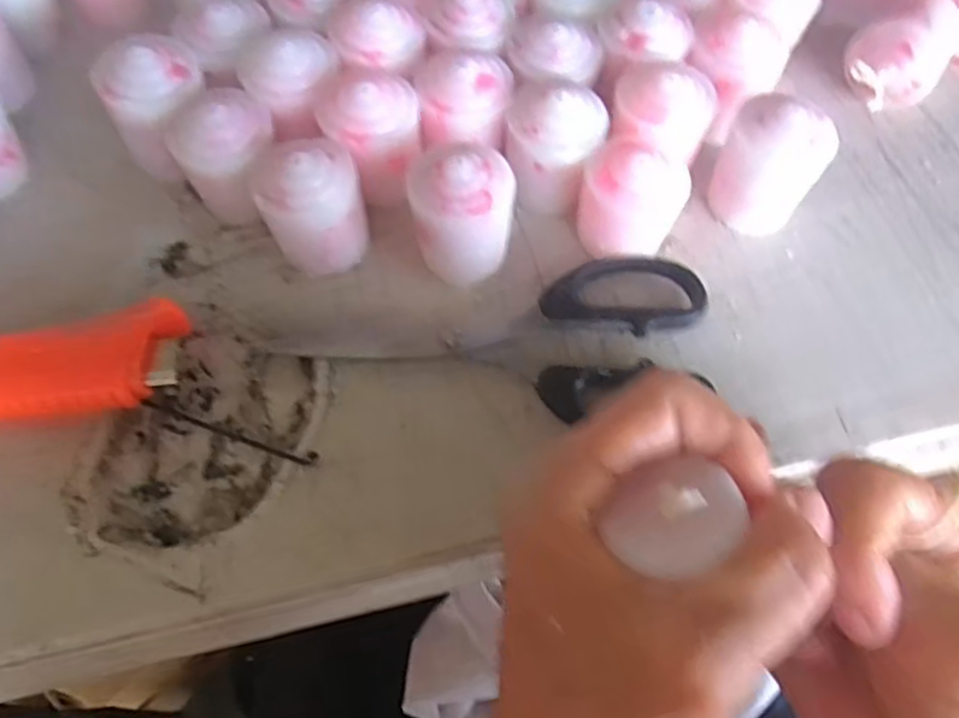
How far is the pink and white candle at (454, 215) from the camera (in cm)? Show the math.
Endpoints: (460, 143), (460, 287)
Physical size ≈ 5.4 cm
Size in the image = 287 - 143 = 144 px
Focal length ≈ 730 px
Depth = focal length · physical size / size in the image = 730 · 5.4 / 144 = 27.4 cm
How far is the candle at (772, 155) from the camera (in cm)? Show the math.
Endpoints: (811, 103), (724, 224)
Physical size ≈ 5.9 cm
Size in the image = √((811 - 724)² + (224 - 103)²) = 149 px
Depth = focal length · physical size / size in the image = 730 · 5.9 / 149 = 28.9 cm
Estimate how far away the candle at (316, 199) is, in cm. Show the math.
Endpoints: (311, 138), (310, 276)
Physical size ≈ 5.2 cm
Size in the image = √((311 - 310)² + (276 - 138)²) = 138 px
Depth = focal length · physical size / size in the image = 730 · 5.2 / 138 = 27.5 cm
